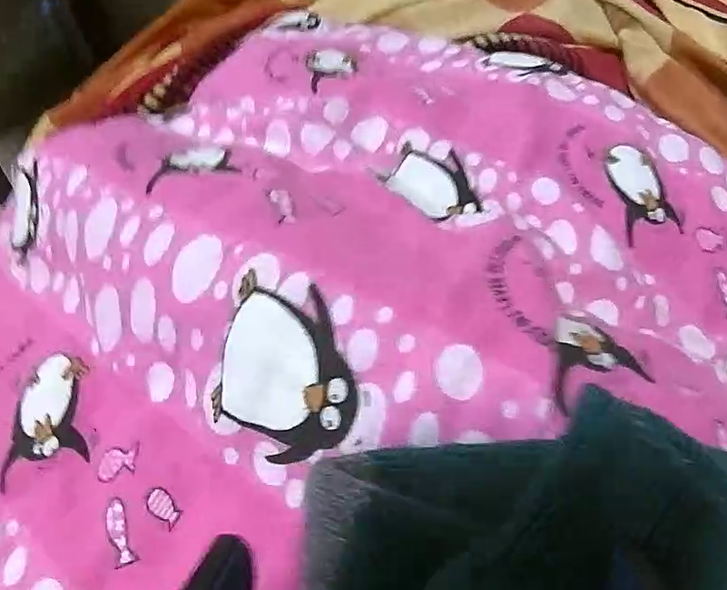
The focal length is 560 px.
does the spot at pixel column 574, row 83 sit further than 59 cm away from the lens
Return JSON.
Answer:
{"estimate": false}
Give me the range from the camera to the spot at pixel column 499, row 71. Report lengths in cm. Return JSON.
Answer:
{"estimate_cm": 30.5}
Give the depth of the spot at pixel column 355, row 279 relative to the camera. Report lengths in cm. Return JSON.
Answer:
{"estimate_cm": 16.6}
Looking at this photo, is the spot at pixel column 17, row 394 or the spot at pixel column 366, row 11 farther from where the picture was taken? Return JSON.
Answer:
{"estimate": "spot at pixel column 366, row 11"}
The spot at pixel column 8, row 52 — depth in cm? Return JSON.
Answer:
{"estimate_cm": 164.9}
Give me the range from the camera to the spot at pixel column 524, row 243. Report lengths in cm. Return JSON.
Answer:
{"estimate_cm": 18.5}
